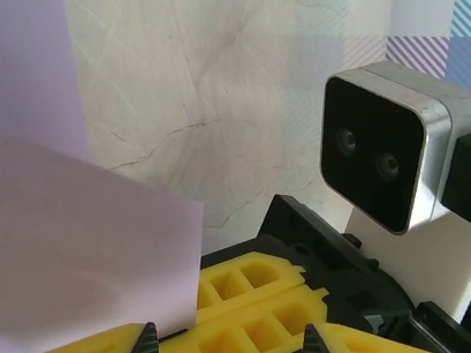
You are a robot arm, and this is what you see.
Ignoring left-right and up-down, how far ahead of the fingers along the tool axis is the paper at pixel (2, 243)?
1.7 centimeters.

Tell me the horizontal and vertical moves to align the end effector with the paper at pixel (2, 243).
I'd say 5.2 centimeters to the left and 1.3 centimeters up.

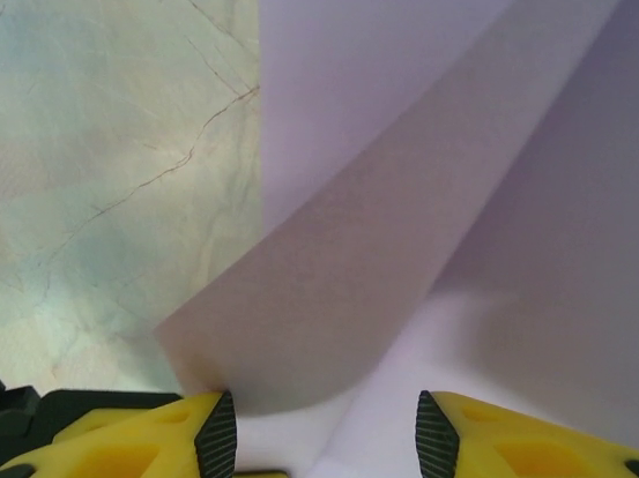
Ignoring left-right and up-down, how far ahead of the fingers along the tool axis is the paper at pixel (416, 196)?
2.2 centimeters.

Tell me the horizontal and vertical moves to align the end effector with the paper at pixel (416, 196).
I'd say 1.9 centimeters to the right and 3.9 centimeters up.

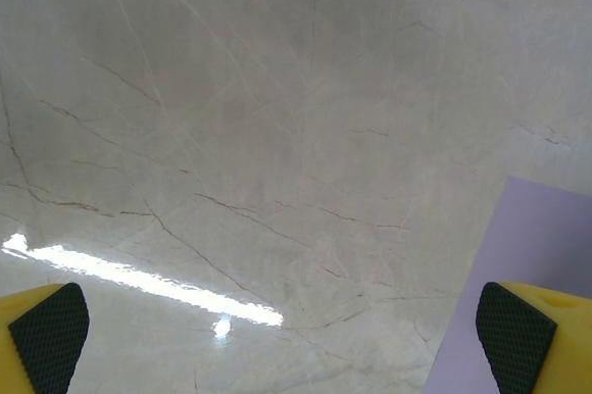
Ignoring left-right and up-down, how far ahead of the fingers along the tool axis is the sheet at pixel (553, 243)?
8.9 centimeters.

